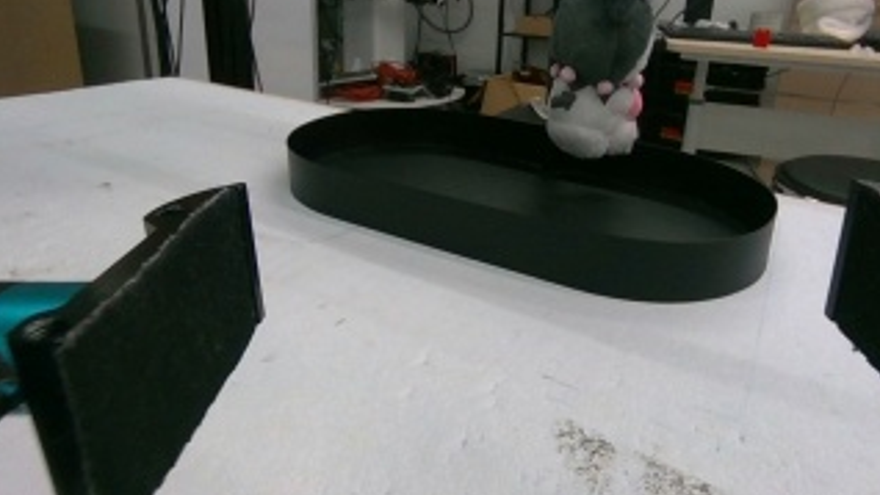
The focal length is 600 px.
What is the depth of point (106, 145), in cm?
44.7
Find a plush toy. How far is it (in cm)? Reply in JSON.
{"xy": [601, 23], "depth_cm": 32.9}
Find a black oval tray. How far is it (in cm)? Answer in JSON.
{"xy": [446, 175], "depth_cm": 40.8}
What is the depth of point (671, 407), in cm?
19.8
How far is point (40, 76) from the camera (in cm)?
186.2
